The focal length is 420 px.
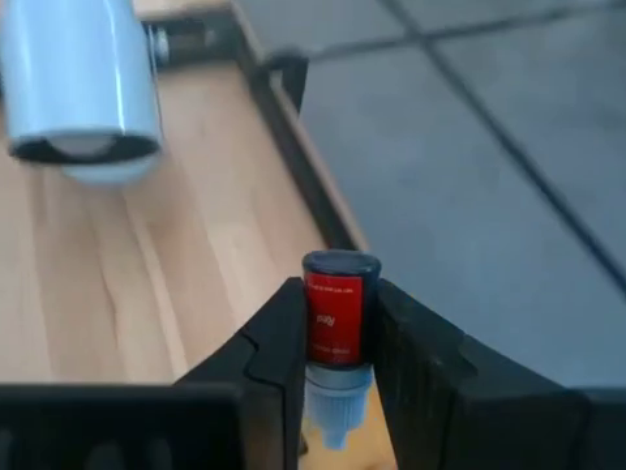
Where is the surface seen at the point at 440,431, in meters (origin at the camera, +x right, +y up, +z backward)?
(0.019, -0.029, -0.064)

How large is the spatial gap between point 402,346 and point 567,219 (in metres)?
1.842

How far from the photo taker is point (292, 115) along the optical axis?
0.455 meters

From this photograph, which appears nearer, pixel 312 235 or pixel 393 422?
pixel 393 422

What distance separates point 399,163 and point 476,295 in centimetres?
56.5

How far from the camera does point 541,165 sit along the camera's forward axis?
1.788m

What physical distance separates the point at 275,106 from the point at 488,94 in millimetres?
1796

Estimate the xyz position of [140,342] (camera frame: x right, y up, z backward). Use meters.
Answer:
(-0.136, -0.084, -0.325)

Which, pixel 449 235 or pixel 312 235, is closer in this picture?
pixel 312 235

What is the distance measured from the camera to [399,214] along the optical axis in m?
1.534

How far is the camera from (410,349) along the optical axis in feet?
0.245

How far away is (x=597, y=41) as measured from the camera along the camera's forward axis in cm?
234.6

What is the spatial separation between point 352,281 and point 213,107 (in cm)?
41.4

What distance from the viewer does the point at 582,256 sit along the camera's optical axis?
1575 mm

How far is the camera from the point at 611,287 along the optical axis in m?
1.523

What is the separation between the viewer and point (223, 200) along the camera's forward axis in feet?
1.320

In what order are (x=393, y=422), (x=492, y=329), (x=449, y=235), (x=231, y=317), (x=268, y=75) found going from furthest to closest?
(x=449, y=235) → (x=492, y=329) → (x=268, y=75) → (x=231, y=317) → (x=393, y=422)

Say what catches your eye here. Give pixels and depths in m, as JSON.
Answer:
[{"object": "small red food coloring bottle", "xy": [331, 313], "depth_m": 0.091}, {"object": "white cup-shaped cylinder", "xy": [76, 78], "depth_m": 0.274}]
